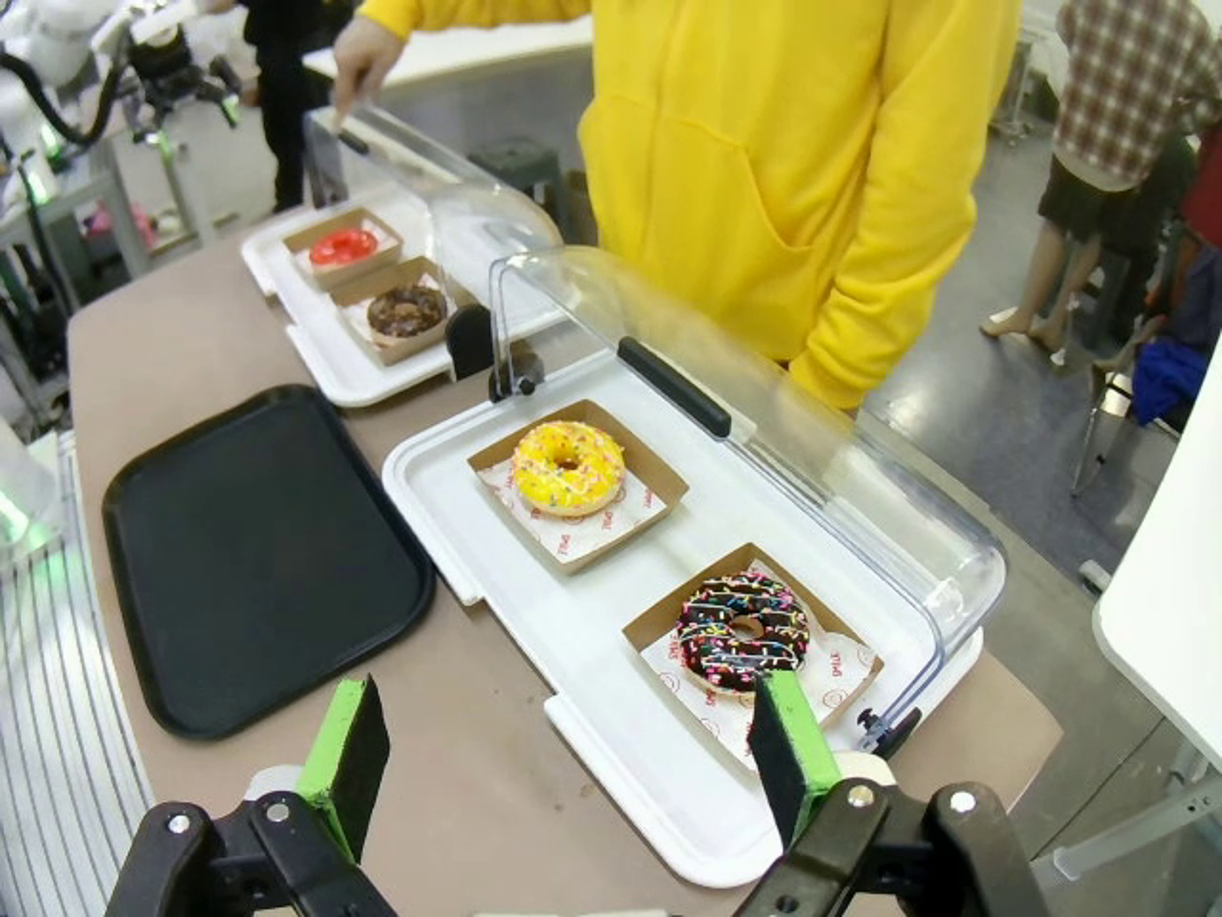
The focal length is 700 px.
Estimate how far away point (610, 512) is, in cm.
57.6
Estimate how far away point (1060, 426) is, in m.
1.71
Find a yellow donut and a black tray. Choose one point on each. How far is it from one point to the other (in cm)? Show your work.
Yellow donut: pixel (569, 469), depth ≈ 59.2 cm
Black tray: pixel (270, 568), depth ≈ 56.9 cm
Difference in the image plane ≈ 28.1 cm
Depth difference = 59.2 - 56.9 = 2.3 cm
Total distance = √(difference in the image plane² + depth difference²) = √(28.1² + 2.3²) = 28.2 cm
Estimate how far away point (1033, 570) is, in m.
1.42
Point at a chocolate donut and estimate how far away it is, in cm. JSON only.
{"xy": [409, 310], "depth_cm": 77.1}
